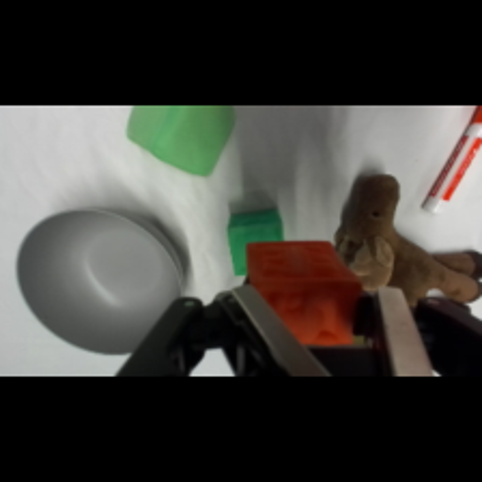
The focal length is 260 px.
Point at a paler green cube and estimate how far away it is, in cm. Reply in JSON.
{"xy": [192, 138], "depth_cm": 25.1}
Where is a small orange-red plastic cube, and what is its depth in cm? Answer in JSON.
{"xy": [308, 287], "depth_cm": 12.0}
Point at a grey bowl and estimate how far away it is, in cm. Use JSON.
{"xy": [100, 282], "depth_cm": 34.4}
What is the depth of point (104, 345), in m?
0.321
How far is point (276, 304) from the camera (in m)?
0.122
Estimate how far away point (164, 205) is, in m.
0.310
